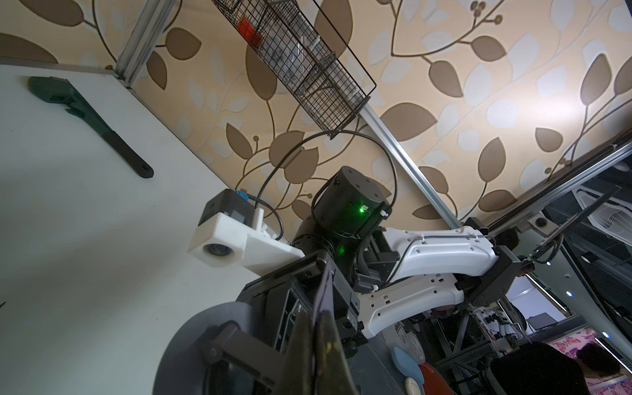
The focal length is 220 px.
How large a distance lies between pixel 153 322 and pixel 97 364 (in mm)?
65

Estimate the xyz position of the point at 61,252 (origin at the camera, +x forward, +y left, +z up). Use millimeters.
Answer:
(285, 330, -67)

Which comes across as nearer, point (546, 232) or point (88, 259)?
point (88, 259)

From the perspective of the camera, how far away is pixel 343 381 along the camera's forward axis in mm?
61

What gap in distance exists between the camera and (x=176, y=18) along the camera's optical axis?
571 millimetres

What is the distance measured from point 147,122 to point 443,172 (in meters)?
0.79

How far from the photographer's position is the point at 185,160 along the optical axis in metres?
0.56

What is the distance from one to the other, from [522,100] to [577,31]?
150 mm

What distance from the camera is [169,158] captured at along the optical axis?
1.710 feet

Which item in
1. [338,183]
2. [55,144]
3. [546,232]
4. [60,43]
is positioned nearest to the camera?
[338,183]

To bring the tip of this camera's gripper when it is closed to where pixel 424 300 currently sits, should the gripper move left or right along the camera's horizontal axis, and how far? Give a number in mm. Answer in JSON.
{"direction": "right", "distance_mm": 191}

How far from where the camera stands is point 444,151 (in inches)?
24.25

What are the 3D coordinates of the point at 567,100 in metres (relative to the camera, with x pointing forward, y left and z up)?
(0.544, -0.623, 0.224)

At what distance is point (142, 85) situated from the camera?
639 mm

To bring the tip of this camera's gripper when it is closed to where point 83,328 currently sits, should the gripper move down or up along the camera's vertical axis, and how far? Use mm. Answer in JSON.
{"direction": "down", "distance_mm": 95}

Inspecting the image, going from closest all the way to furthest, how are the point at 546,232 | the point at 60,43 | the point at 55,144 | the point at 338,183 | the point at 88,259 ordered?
the point at 338,183, the point at 88,259, the point at 55,144, the point at 60,43, the point at 546,232

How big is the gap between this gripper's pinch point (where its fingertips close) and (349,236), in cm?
15.5

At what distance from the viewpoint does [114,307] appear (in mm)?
292

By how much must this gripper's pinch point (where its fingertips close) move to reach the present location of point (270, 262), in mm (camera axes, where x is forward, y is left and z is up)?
(102, 40, -4)

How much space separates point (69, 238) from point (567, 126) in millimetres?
1040

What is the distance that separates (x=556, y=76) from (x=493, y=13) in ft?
0.70

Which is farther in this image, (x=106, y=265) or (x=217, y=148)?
(x=217, y=148)

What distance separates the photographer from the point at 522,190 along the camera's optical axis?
632 millimetres

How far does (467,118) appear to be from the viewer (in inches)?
22.86

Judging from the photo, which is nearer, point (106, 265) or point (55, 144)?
point (106, 265)

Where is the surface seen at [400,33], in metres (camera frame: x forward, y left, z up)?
(0.530, -0.204, 0.369)

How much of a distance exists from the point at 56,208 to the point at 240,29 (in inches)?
16.44
